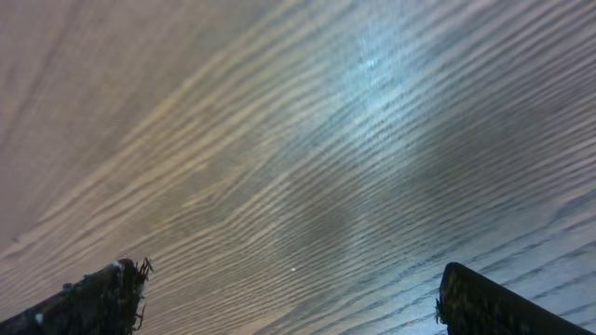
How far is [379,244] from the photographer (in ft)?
0.560

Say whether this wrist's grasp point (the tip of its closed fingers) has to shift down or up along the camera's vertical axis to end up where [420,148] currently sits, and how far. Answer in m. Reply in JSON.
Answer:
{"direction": "up", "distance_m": 0.044}

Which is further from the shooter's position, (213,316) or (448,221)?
(213,316)

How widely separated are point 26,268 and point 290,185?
312 millimetres

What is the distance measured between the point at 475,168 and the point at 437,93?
42 millimetres

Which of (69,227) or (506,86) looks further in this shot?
(69,227)

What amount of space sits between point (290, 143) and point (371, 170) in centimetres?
5.0

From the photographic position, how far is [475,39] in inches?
5.50

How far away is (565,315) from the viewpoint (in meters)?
0.143

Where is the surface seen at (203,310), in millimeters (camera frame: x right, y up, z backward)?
(-70, -109, -227)

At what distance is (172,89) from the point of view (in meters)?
0.207

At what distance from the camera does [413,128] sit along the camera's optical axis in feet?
0.510

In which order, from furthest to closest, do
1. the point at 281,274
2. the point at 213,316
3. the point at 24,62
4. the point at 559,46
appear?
the point at 24,62, the point at 213,316, the point at 281,274, the point at 559,46

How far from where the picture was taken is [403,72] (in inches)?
6.03

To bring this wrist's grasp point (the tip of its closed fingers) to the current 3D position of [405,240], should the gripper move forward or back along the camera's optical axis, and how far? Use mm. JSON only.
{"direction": "forward", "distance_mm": 70}

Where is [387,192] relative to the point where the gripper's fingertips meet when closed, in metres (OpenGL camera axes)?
(0.051, 0.021, -0.070)

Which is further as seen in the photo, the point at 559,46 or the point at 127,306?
the point at 559,46

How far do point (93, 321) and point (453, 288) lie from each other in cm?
9.7

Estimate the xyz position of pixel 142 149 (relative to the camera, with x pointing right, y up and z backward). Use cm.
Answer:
(-11.5, 1.2, -22.6)

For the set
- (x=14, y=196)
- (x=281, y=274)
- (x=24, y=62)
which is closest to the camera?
(x=281, y=274)

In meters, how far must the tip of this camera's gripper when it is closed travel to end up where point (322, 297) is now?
0.106

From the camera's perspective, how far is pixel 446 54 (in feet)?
0.476

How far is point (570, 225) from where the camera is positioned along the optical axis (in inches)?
5.39

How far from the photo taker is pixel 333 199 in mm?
177

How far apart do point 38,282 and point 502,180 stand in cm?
40.8

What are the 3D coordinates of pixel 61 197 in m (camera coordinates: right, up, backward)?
(-0.210, -0.029, -0.270)
